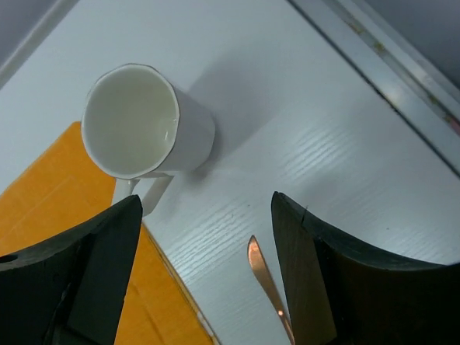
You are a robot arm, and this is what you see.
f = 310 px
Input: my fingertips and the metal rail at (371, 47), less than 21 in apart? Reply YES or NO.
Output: YES.
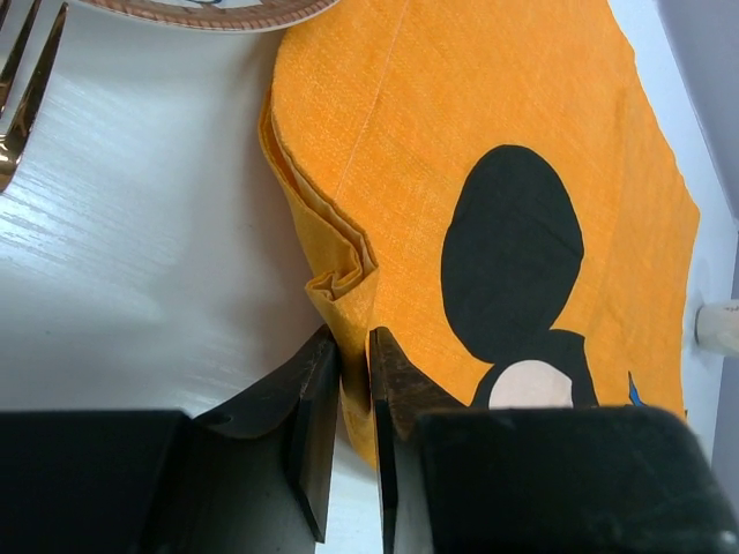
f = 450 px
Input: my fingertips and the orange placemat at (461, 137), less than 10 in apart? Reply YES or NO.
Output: YES.
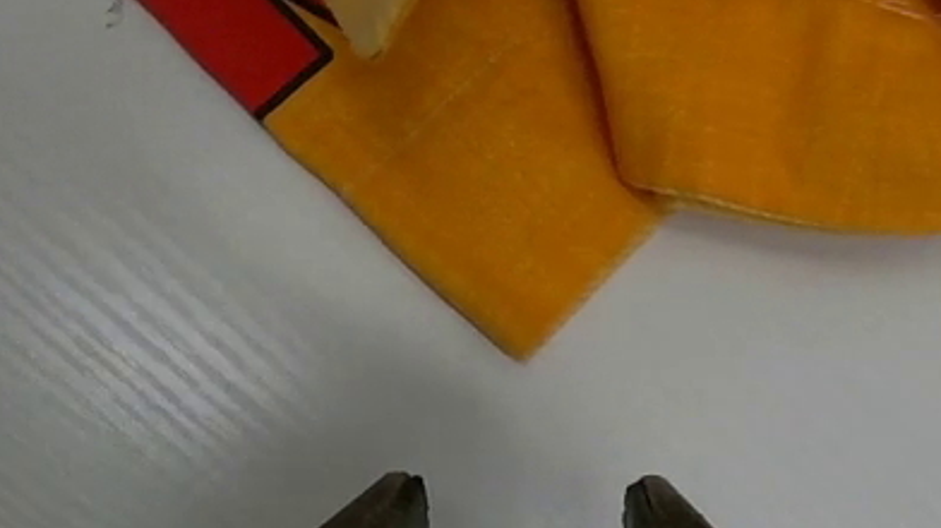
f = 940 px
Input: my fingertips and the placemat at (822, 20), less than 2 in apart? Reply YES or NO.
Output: NO.
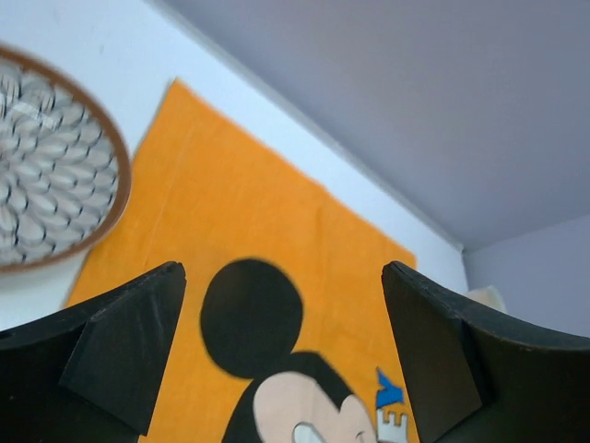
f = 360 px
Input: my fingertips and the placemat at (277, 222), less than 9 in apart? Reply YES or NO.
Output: NO.
